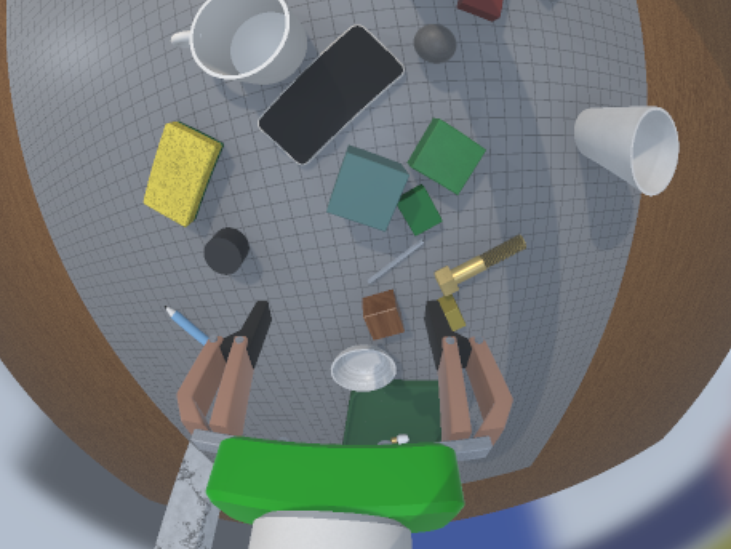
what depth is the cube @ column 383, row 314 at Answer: ~347mm.
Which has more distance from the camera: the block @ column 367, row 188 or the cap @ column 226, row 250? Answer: The cap.
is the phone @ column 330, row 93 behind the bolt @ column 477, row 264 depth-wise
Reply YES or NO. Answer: NO.
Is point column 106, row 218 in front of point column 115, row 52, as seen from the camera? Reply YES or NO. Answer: NO.
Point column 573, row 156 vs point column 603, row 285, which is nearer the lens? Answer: Point column 573, row 156.
